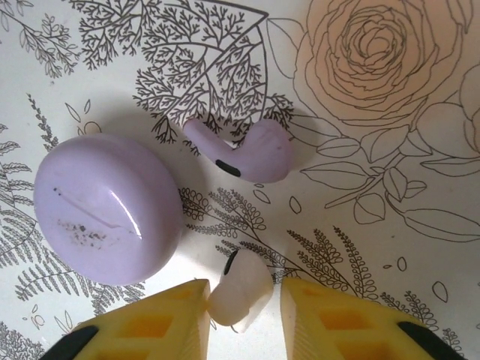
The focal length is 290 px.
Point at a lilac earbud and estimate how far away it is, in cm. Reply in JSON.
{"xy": [251, 154], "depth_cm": 7.2}
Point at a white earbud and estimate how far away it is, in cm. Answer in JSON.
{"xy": [240, 292], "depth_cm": 8.8}
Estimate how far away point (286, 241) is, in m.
0.092
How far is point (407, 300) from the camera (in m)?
0.086
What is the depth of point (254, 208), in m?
0.091
